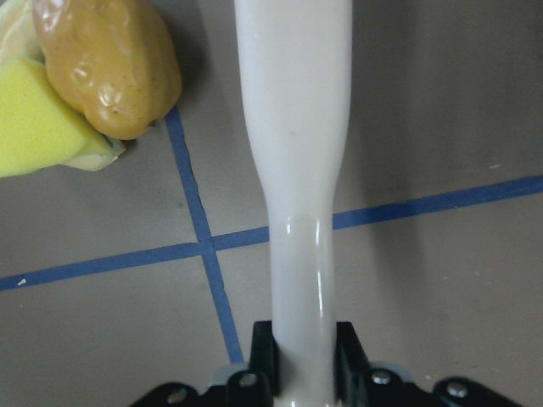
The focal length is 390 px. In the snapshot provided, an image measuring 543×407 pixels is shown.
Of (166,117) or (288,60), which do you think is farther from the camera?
(166,117)

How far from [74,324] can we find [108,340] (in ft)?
0.09

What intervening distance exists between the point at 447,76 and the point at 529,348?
0.17m

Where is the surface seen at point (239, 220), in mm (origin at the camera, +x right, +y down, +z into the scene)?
(-21, 9, 247)

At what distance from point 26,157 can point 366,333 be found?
222mm

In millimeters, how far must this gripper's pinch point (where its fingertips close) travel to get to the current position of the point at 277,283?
37

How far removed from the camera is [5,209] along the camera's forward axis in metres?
0.27

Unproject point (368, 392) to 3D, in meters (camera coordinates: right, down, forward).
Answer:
(0.026, 0.051, 0.107)

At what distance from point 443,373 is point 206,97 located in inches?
8.95

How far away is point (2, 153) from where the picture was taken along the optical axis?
0.677 ft

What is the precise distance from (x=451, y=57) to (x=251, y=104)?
0.14 metres

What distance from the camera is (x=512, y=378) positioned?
246 millimetres

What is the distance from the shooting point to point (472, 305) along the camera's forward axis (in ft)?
0.78

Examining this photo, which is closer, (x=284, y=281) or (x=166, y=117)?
(x=284, y=281)

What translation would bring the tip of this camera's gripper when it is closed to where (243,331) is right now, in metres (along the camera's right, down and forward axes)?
(-0.032, 0.028, 0.104)

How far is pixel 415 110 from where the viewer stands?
0.22 m

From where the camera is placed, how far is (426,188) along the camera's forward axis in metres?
0.23

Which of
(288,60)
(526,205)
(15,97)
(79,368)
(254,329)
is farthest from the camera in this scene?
(79,368)

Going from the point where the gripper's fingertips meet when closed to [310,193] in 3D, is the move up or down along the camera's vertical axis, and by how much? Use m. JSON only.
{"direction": "up", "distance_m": 0.062}

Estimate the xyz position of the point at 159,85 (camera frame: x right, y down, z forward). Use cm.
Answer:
(-5.8, -6.1, 19.9)

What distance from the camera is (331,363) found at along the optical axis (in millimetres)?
140

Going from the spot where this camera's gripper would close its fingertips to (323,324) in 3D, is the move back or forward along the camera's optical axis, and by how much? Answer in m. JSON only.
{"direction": "back", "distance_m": 0.022}

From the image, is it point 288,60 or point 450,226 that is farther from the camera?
point 450,226

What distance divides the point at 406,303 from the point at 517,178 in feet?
0.32

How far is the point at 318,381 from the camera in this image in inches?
5.39

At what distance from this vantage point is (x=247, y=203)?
0.24 meters

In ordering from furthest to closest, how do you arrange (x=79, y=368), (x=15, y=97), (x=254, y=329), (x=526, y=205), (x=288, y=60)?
(x=79, y=368) > (x=526, y=205) > (x=15, y=97) > (x=254, y=329) > (x=288, y=60)
